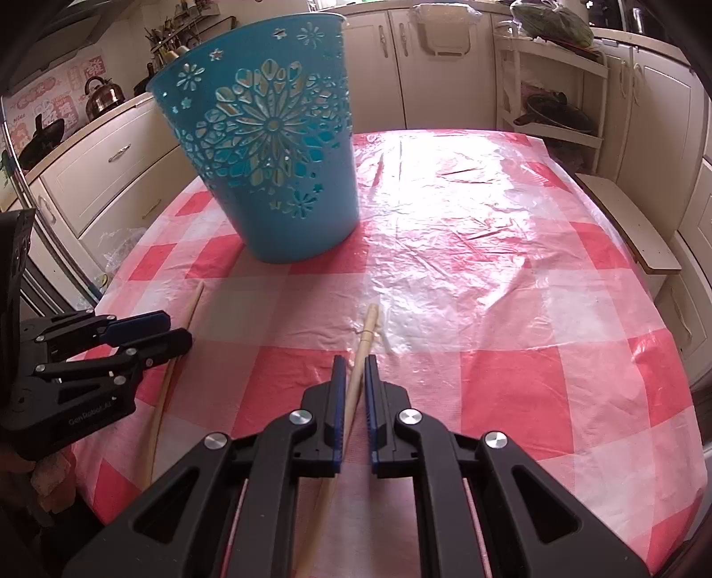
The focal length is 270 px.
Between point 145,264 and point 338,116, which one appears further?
point 145,264

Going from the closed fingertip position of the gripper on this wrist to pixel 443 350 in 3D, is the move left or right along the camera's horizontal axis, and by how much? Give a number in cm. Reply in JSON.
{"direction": "right", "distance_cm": 4.2}

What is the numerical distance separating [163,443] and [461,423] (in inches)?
6.46

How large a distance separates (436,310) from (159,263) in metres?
0.275

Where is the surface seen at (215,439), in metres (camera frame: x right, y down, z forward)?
(-0.039, 0.039, 0.062)

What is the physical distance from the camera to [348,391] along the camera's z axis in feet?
0.395

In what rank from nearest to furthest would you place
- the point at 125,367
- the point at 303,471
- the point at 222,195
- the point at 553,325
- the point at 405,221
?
1. the point at 303,471
2. the point at 125,367
3. the point at 553,325
4. the point at 222,195
5. the point at 405,221

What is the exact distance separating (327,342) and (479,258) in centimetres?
10.7

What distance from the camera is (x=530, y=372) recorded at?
0.108 meters

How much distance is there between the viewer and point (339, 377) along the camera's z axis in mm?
101

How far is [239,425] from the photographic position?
0.395 feet

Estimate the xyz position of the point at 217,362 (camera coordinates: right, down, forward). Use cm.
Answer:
(-8.4, 3.9, 14.8)

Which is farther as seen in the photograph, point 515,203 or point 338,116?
point 515,203

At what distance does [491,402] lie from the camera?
10.5 cm

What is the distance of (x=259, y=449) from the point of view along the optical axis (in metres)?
0.061

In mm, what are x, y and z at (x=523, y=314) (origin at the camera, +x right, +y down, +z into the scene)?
(92, 9, 129)

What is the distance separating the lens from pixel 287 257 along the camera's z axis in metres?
0.189

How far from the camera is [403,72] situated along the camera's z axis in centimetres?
73.6

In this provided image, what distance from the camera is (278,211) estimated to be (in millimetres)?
157

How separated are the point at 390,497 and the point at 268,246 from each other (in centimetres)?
16.7

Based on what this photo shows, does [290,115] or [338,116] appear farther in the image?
[338,116]

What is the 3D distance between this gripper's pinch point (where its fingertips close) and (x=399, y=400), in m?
0.042

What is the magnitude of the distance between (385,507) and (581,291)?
160mm

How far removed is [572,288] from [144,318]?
0.926 feet

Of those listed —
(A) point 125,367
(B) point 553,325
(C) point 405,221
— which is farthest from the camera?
(C) point 405,221

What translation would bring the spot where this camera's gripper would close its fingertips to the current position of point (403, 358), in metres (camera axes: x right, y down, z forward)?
(0.022, -0.007, 0.001)

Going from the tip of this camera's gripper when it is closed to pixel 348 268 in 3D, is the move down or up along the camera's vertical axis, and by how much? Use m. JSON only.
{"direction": "up", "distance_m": 0.056}
